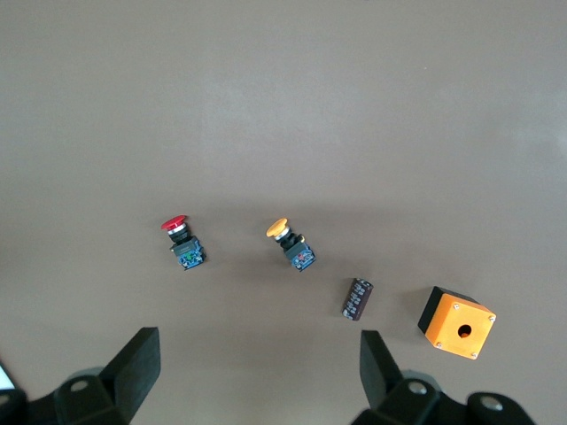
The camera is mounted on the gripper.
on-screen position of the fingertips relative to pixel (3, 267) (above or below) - below
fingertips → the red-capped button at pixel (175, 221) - 38 cm
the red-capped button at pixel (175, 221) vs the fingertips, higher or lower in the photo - higher
